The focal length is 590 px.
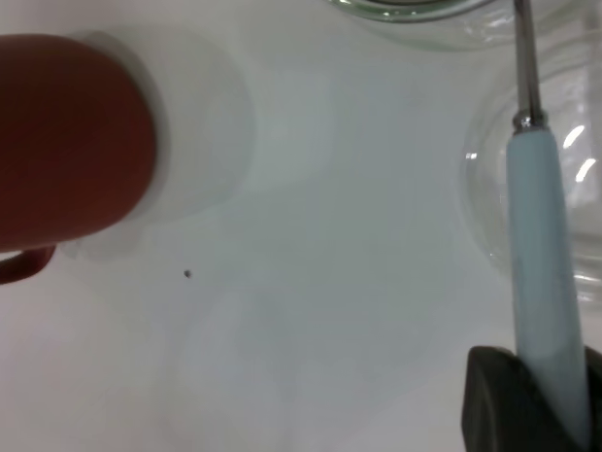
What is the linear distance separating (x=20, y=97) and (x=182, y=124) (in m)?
0.07

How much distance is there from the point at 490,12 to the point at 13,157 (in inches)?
6.90

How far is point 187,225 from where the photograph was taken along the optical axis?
290 mm

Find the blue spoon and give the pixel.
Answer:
(542, 272)

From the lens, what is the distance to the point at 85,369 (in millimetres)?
360

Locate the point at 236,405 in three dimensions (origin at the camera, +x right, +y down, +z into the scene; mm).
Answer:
(-33, 92, 303)

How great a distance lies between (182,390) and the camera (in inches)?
12.63

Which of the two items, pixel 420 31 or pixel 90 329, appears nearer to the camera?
pixel 420 31

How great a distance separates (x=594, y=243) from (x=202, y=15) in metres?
0.18

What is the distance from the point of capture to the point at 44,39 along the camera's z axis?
262mm

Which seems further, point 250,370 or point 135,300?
point 135,300

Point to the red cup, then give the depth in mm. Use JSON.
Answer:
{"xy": [61, 137], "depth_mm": 235}

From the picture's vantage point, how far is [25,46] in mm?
248

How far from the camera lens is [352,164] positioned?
0.24 metres

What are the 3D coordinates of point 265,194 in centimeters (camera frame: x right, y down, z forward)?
(-1.6, -1.4, 26.2)

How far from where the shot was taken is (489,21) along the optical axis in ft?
0.66

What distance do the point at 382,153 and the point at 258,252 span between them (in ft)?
0.25

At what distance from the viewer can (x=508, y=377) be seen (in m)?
0.11

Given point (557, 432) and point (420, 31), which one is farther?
point (420, 31)
